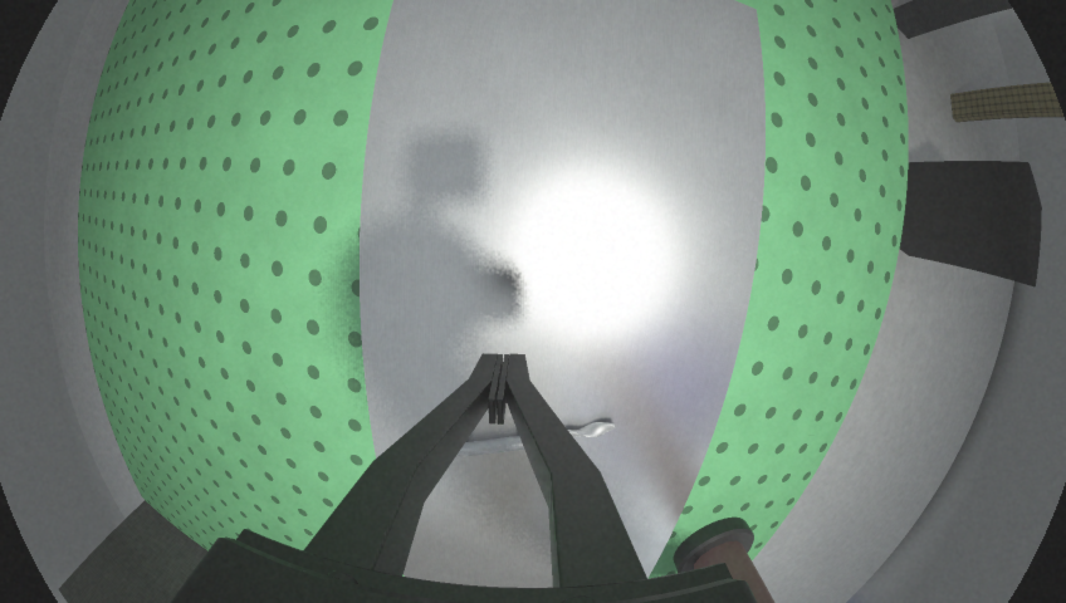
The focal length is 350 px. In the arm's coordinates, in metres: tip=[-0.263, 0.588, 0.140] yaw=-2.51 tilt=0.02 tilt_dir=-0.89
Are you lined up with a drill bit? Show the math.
Drill bit: pixel (516, 442)
Going straight down, the gripper lands at: (512, 314)
Offset right in the image ≈ 0.002 m
Offset up in the image ≈ -0.090 m
Image right, in the arm's axes = (cos(yaw), sin(yaw)) = (cos(-2.51), sin(-2.51)) = (-0.807, -0.590)
Image up, in the arm's axes = (-sin(yaw), cos(yaw)) = (0.590, -0.807)
Move = offset right · image right + offset up · image up = 0.002 · (-0.807, -0.590) + (-0.090) · (0.590, -0.807) = (-0.055, 0.071) m
New position = tip + move = (-0.263, 0.588) + (-0.055, 0.071) = (-0.318, 0.659) m
Length of the move = √((-0.055)² + 0.071²) = 0.090 m
Lined up (within 0.02 m)? 0.090 ≥ 0.02, so no
